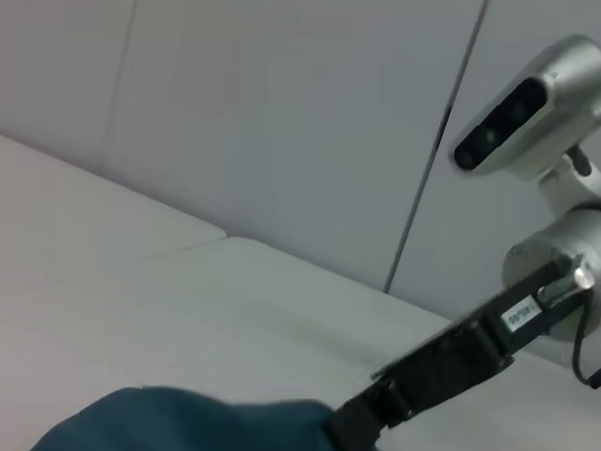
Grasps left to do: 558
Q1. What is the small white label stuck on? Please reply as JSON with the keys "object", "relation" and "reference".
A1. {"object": "small white label", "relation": "on", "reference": "black gripper part"}

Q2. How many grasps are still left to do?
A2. 558 grasps

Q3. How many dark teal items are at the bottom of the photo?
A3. There is one dark teal item at the bottom.

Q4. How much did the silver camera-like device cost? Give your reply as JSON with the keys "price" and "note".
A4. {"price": null, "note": "The photo can't show what it cost."}

Q5. How far off is the spot at <224, 83> from whoever took this picture? Answer in a sentence.
A5. Along the camera's viewing axis, the spot at <224, 83> is 35.5 inches out.

Q6. depth check: the spot at <94, 8> beyond the spot at <427, 321>? Write 1 for yes and 0 for no.
A6. 1

Q7. How far do you reckon the pale wall near <286, 68> is from the spot at <437, 80>? Answer in a sentence.
A7. In the real scene, the pale wall near <286, 68> and the spot at <437, 80> are separated by 6.5 inches, point to point.

Q8. distance camera the pale wall near <286, 68>
Answer in a sentence.
A8. In this image, the depth of the pale wall near <286, 68> is roughly 34.4 inches.

